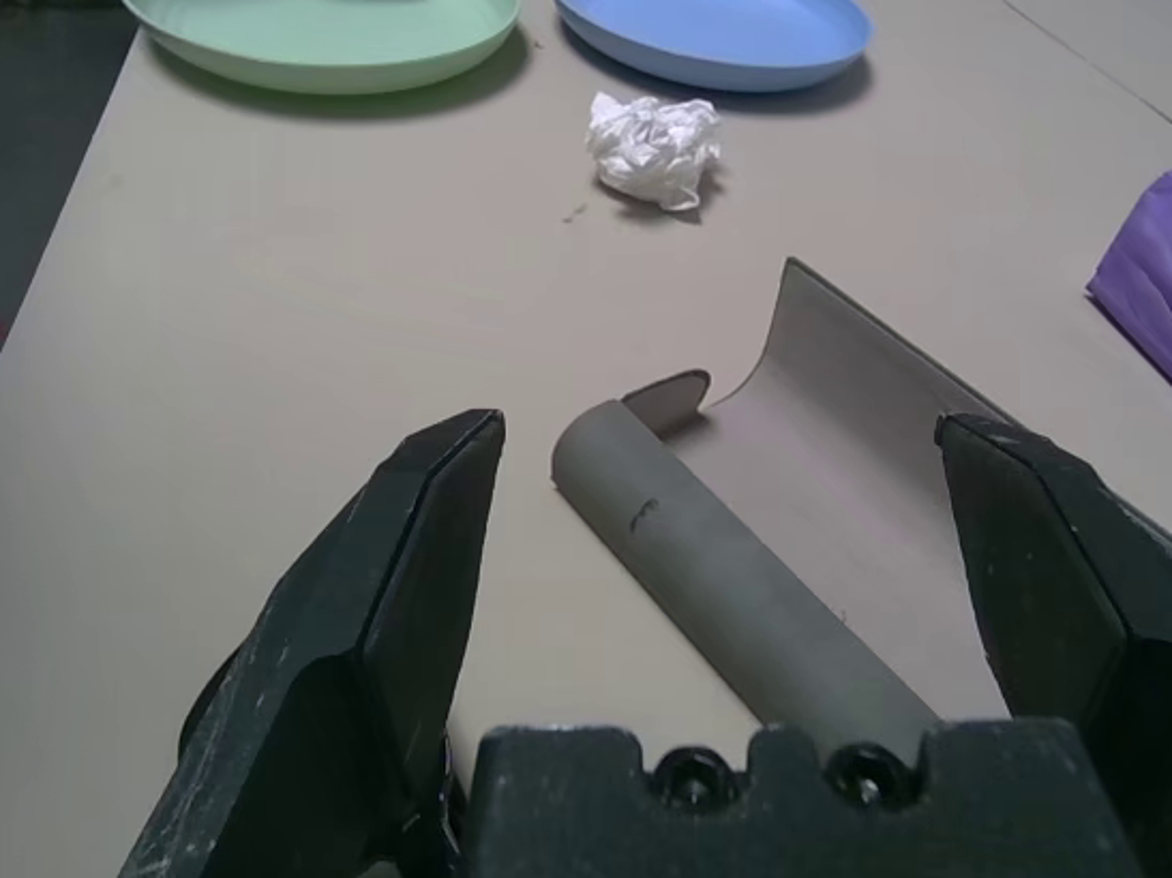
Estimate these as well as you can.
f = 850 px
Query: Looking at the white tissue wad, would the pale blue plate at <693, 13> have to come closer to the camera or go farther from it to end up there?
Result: closer
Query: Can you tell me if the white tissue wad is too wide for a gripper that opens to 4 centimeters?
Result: yes
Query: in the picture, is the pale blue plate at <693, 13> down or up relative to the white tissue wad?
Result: up
